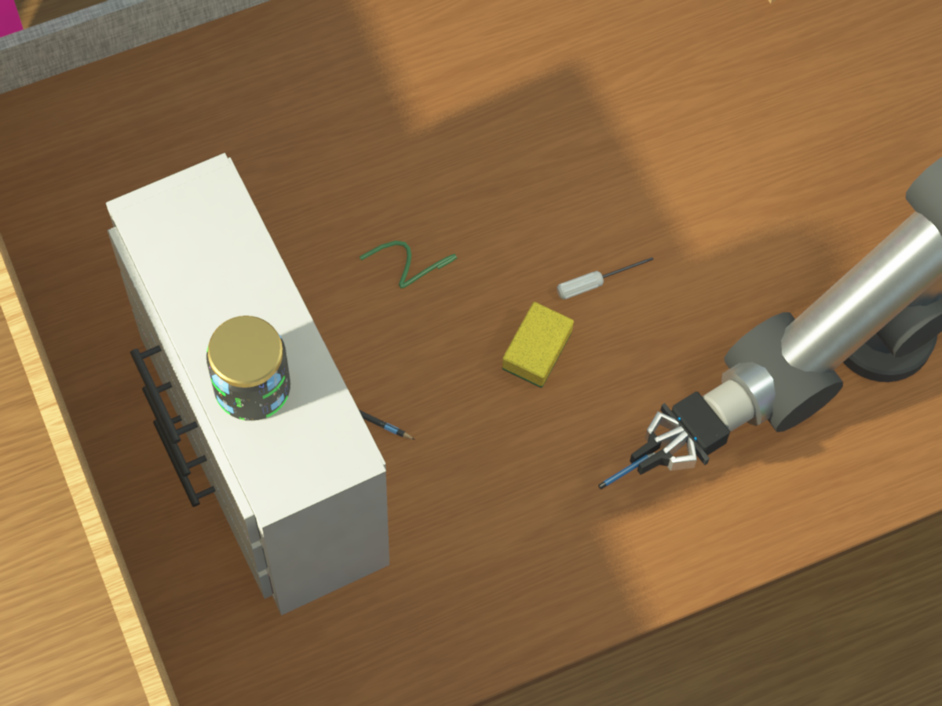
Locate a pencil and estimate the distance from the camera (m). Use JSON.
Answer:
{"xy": [385, 425], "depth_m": 2.809}

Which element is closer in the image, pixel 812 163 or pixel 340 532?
pixel 340 532

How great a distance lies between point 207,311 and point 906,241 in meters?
0.858

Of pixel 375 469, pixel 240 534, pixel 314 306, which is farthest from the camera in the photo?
pixel 314 306

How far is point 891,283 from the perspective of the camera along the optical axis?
8.567 feet

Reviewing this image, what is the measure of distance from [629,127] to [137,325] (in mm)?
757

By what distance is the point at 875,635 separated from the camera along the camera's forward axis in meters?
3.551

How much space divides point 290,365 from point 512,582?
1.594 ft

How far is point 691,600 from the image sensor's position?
107.72 inches

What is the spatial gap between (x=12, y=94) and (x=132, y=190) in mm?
233

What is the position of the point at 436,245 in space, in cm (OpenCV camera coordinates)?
(-4.8, -14.9, 292.1)

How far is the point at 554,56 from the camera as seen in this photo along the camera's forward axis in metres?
3.040

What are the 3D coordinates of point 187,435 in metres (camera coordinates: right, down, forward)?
(-0.375, 0.110, 2.786)

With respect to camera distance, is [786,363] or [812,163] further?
[812,163]

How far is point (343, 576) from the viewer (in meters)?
2.691

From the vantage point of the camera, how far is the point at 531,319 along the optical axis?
111.72 inches

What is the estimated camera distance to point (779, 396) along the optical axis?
2705 mm

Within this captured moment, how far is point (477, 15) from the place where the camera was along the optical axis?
10.050 ft
